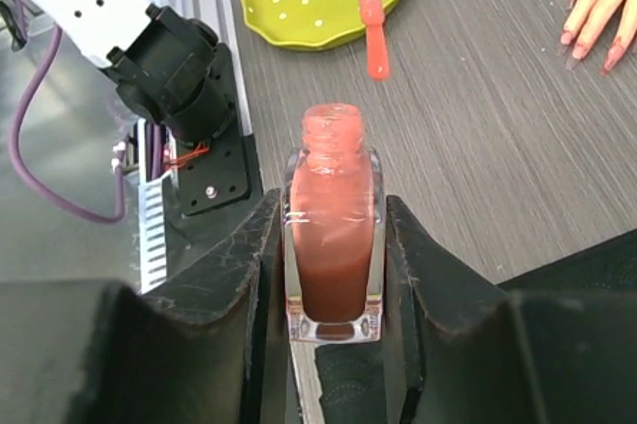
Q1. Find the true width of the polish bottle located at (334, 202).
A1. 19 mm

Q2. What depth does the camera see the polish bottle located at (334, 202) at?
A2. 107 mm

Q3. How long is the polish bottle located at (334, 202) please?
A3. 49 mm

